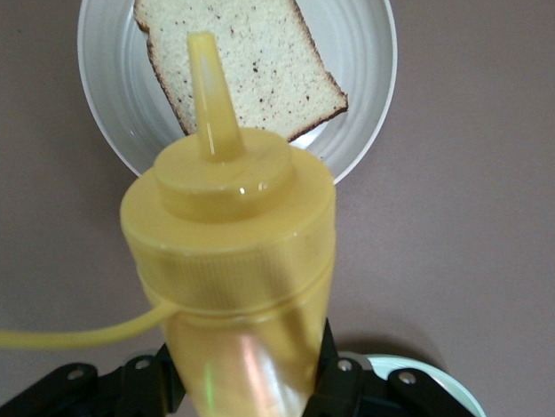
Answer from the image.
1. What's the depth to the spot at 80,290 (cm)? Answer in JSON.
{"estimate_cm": 25.7}
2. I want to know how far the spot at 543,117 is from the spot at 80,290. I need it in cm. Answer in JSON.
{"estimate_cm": 37.4}
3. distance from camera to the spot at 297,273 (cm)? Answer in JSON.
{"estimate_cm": 8.5}
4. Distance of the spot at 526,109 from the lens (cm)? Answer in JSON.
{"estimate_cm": 25.7}
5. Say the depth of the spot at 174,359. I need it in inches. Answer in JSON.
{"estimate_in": 4.6}
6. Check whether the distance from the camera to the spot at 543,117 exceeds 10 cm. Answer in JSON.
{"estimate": true}
